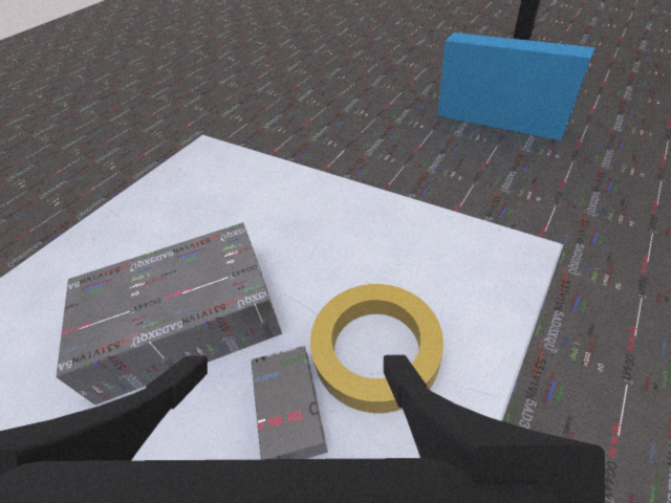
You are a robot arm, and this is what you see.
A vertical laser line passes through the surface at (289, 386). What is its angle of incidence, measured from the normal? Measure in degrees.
Approximately 0°.

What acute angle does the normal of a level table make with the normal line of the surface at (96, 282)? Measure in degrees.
Approximately 0°.

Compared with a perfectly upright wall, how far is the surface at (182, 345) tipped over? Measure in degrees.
Approximately 0°.

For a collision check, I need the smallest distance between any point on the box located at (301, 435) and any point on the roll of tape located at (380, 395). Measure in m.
Approximately 0.004 m.

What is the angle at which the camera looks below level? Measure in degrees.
Approximately 47°.

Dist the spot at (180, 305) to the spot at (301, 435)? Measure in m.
Approximately 0.148 m.

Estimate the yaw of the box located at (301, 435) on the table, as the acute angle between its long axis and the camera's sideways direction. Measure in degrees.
Approximately 77°.

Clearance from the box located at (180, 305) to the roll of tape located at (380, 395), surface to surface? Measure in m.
Approximately 0.034 m.

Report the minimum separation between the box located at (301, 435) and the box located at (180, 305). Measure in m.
Approximately 0.026 m.

